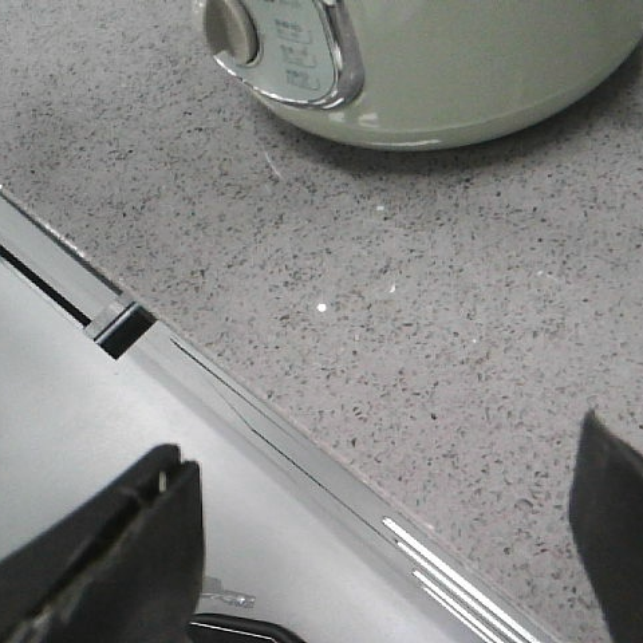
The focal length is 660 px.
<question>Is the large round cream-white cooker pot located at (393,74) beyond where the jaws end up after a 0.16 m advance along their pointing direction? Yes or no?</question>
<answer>yes</answer>
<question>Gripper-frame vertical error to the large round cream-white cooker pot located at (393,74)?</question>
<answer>up by 0.064 m</answer>
